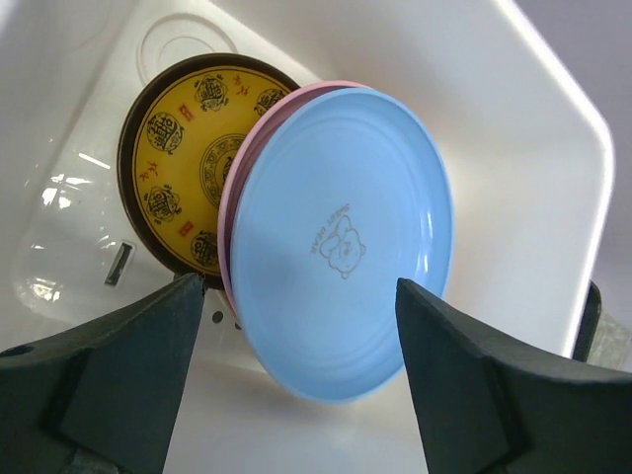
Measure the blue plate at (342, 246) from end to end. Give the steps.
Real size ≈ 18.4 cm
Opposite edges: (304, 397), (380, 92)
Size in pixels = √((380 − 304)² + (397 − 92)²) = 314 px
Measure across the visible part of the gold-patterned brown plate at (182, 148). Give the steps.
Real size ≈ 13.8 cm
Opposite edges: (154, 255), (230, 54)
Size in pixels = √((230 − 154)² + (255 − 54)²) = 215 px
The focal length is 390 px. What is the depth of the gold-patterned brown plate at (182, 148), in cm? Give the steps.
Depth = focal length × real size ÷ size in pixels = 390 × 13.8 ÷ 215 = 25.0 cm
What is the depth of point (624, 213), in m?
0.412
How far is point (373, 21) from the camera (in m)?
0.238
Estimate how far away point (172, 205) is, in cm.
24.1
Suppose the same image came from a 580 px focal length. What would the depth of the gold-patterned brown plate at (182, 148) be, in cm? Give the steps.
Depth = focal length × real size ÷ size in pixels = 580 × 13.8 ÷ 215 = 37.2 cm
